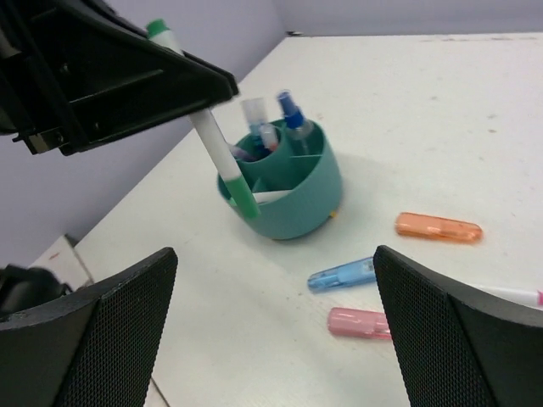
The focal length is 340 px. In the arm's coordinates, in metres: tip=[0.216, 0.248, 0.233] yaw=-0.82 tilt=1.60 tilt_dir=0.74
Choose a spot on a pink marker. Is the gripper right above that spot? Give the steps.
Pink marker: at (345, 322)
Where the gripper would land: (382, 377)
Offset right in the picture ≈ -0.023 m
Offset up in the picture ≈ 0.050 m
Picture right, in the arm's axes = (cos(yaw), sin(yaw)) = (cos(-0.82), sin(-0.82)) = (0.682, -0.731)
Picture up, in the arm's axes = (-sin(yaw), cos(yaw)) = (0.731, 0.682)
Move = offset right × picture right + offset up × picture up = -0.023 × (0.682, -0.731) + 0.050 × (0.731, 0.682) = (0.021, 0.051) m
Target = tip + move = (0.216, 0.248) + (0.021, 0.051) = (0.237, 0.299) m
Distance to move = √(0.021² + 0.051²) = 0.055 m
Lined up (within 0.02 m)? 0.055 ≥ 0.02, so no
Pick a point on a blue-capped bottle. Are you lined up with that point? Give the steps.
Blue-capped bottle: at (300, 127)
Where the gripper would land: (382, 377)
Offset right in the picture ≈ -0.019 m
Offset up in the picture ≈ 0.239 m
Picture right, in the arm's axes = (cos(yaw), sin(yaw)) = (cos(-0.82), sin(-0.82)) = (0.682, -0.731)
Picture up, in the arm's axes = (-sin(yaw), cos(yaw)) = (0.731, 0.682)
Move = offset right × picture right + offset up × picture up = -0.019 × (0.682, -0.731) + 0.239 × (0.731, 0.682) = (0.162, 0.177) m
Target = tip + move = (0.216, 0.248) + (0.162, 0.177) = (0.378, 0.425) m
Distance to move = √(0.162² + 0.177²) = 0.240 m
Lined up (within 0.02 m)? 0.240 ≥ 0.02, so no
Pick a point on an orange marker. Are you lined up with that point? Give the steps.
Orange marker: at (425, 226)
Where the gripper would land: (382, 377)
Offset right in the picture ≈ 0.078 m
Offset up in the picture ≈ 0.138 m
Picture right, in the arm's axes = (cos(yaw), sin(yaw)) = (cos(-0.82), sin(-0.82)) = (0.682, -0.731)
Picture up, in the arm's axes = (-sin(yaw), cos(yaw)) = (0.731, 0.682)
Move = offset right × picture right + offset up × picture up = 0.078 × (0.682, -0.731) + 0.138 × (0.731, 0.682) = (0.154, 0.037) m
Target = tip + move = (0.216, 0.248) + (0.154, 0.037) = (0.370, 0.285) m
Distance to move = √(0.154² + 0.037²) = 0.158 m
Lined up (within 0.02 m)? 0.158 ≥ 0.02, so no
